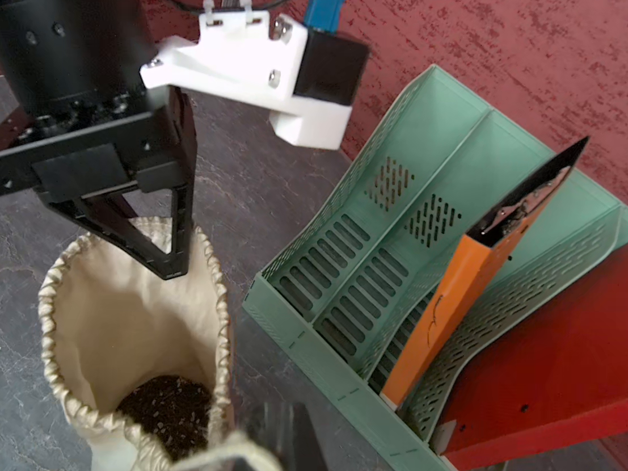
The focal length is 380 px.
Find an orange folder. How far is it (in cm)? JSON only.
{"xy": [487, 245], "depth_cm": 26.1}
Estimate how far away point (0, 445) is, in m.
0.37
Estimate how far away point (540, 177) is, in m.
0.32
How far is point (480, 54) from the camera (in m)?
0.52
